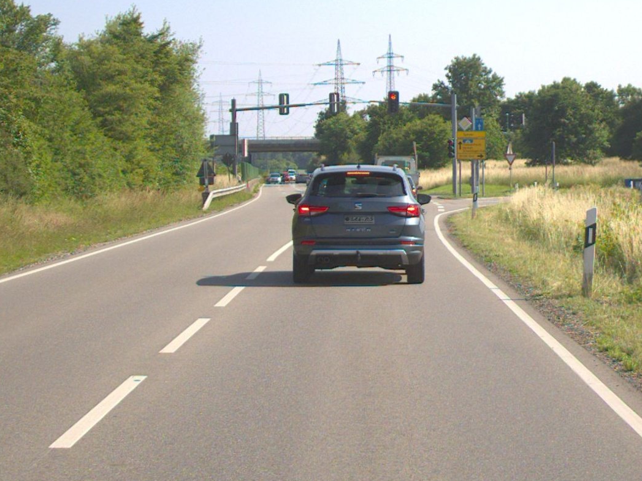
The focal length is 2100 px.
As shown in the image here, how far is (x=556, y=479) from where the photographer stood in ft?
33.8

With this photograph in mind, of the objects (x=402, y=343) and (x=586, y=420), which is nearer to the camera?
(x=586, y=420)

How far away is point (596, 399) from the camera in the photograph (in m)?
14.1

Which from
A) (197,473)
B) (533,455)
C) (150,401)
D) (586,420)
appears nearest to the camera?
(197,473)

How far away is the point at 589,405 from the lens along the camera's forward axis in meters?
13.6

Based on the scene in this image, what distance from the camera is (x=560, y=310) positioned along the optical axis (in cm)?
2301

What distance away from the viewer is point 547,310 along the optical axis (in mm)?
22886

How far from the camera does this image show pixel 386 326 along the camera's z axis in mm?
20392

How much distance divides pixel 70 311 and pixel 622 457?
12.0m

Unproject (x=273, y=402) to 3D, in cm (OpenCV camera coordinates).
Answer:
(-31, 105, 1385)

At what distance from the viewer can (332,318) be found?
69.6 ft

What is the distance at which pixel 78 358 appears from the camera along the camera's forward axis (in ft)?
55.3

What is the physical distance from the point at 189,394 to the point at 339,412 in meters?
1.52

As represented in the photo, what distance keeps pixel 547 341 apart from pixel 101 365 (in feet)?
14.6

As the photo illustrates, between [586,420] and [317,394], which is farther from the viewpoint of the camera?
[317,394]

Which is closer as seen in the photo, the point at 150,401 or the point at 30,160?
the point at 150,401

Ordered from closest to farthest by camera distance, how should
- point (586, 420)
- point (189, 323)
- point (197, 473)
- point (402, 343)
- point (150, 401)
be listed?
point (197, 473) < point (586, 420) < point (150, 401) < point (402, 343) < point (189, 323)

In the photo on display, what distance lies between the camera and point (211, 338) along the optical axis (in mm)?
18840

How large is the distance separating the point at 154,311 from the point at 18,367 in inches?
249

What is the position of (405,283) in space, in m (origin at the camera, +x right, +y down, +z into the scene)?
(1.12, 0.56, 27.86)

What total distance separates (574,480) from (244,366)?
6228mm

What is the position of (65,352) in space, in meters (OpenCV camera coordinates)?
(-2.11, 0.92, 17.50)

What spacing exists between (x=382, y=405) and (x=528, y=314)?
8903mm
